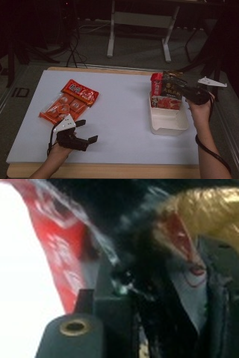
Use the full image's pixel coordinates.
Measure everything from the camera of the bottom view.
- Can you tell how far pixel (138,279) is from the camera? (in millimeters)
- About 81 millimeters
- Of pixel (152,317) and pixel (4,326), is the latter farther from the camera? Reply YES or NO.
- YES
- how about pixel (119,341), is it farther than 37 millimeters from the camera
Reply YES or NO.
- YES
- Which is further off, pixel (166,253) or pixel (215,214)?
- Pixel (215,214)
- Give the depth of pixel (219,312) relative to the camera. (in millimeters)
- About 81 millimeters
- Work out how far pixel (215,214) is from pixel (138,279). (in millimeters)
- About 71 millimeters
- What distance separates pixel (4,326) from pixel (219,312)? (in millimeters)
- About 296 millimeters
